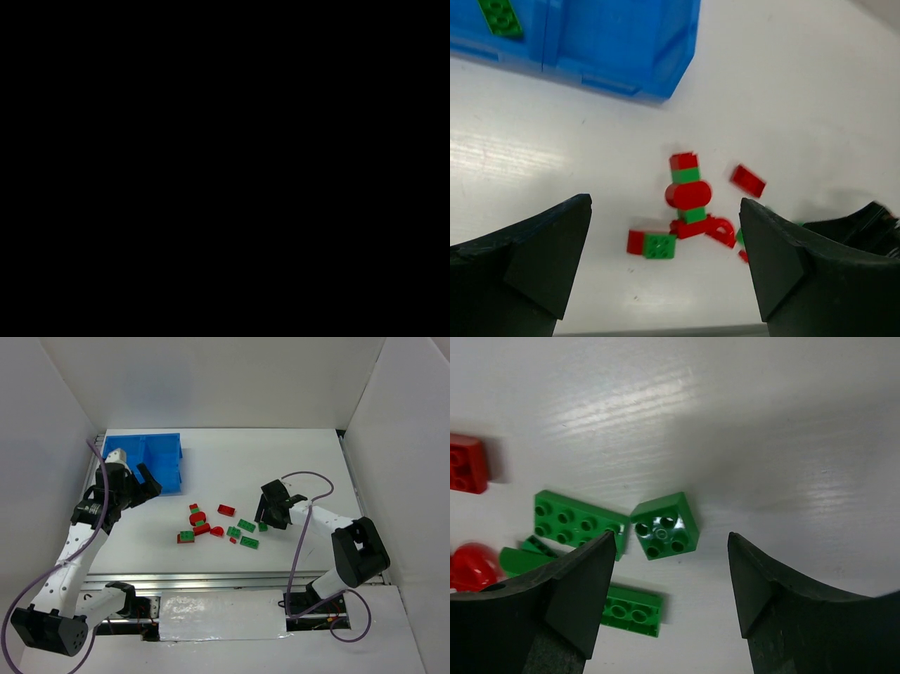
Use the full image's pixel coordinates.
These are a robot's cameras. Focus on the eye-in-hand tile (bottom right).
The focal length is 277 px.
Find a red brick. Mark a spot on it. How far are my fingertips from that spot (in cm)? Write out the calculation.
Where the fingertips would meet: pixel (670, 538), depth ≈ 14.9 cm
Red brick: pixel (464, 463), depth ≈ 16.6 cm
Ahead = object depth - fingertip depth = 16.6 - 14.9 = 1.7 cm
Right of the fingertips ≈ -12.6 cm
Down from the fingertips ≈ -4.3 cm
Distance = sqrt(ahead^2 + right^2 + down^2) = sqrt(1.7^2 + (-12.6)^2 + (-4.3)^2) = 13.4 cm
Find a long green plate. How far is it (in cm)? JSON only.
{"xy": [576, 521], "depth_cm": 17.9}
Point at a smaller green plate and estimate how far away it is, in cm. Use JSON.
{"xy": [629, 607], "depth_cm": 20.6}
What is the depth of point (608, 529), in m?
0.176
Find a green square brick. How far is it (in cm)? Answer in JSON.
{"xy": [664, 525], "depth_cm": 15.5}
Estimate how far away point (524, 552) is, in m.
0.199
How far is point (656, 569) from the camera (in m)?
0.195
